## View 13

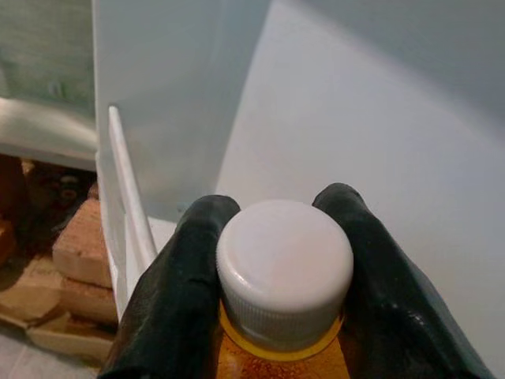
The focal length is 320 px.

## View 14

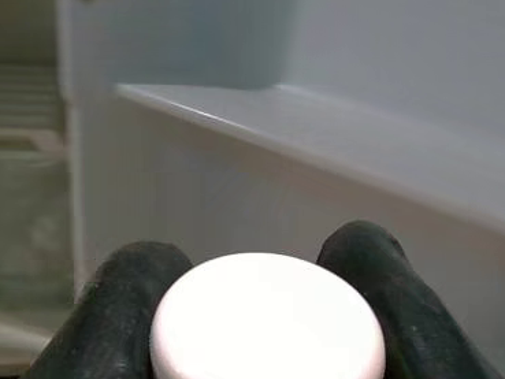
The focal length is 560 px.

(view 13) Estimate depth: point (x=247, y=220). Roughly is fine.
68 mm.
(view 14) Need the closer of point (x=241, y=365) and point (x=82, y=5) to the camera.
Point (x=241, y=365).
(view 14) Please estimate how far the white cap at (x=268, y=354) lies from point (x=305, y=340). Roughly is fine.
5 mm.
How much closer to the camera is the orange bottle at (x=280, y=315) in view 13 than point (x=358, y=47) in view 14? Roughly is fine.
251 mm.
